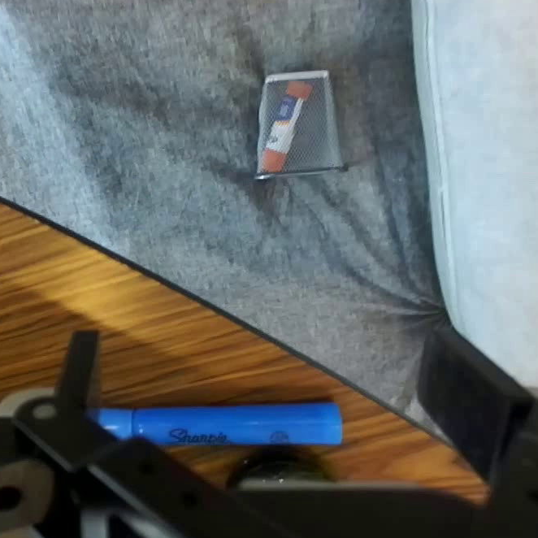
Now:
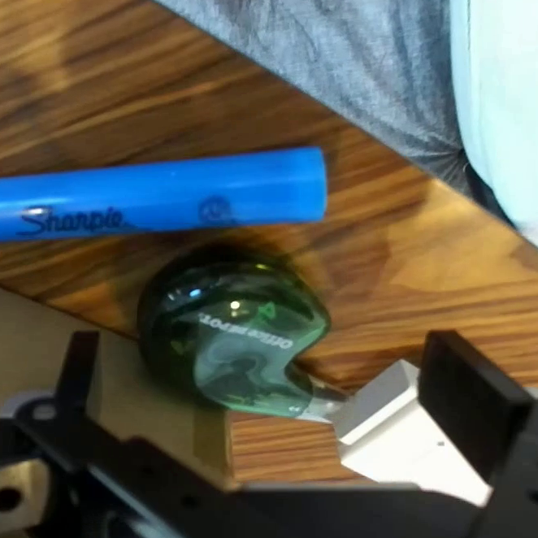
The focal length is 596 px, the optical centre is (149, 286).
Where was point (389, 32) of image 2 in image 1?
[384, 222]
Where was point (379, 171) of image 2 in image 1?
[370, 414]
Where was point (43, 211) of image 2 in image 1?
[182, 432]
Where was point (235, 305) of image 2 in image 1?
hidden
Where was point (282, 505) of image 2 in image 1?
on the gripper
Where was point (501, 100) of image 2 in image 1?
[472, 289]
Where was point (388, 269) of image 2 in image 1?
[379, 465]
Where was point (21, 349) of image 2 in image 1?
hidden
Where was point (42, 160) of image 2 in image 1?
[177, 397]
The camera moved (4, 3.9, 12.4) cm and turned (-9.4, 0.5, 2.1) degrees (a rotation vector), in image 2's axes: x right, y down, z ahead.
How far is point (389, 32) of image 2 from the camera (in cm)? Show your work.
Same point in image 1: (384, 222)
Lens distortion: small
Corrected for the turn = (384, 222) rotated by (9.4, -0.5, -2.1) degrees = (381, 112)
Parallax in y = 112 - 32 = 80 px
Pixels from centre = 112 - 286 = -174 px
Depth = (focal length · move down - pixels from centre · move ahead) / parallax = (596 · 3.9 - (-174) · 12.4) / 80 = (2324.4 - (-2157.6)) / 80 = 4482 / 80 = 56.0 cm
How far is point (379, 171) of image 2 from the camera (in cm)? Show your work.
Same point in image 1: (370, 414)
Lens distortion: small
Corrected for the turn = (370, 414) rotated by (9.4, -0.5, -2.1) degrees = (362, 306)
Parallax in y = 306 - 171 = 135 px
Pixels from centre = 306 - 286 = 20 px
Depth = (focal length · move down - pixels from centre · move ahead) / parallax = (596 · 3.9 - 20 · 12.4) / 135 = (2324.4 - 248) / 135 = 2076.4 / 135 = 15.4 cm
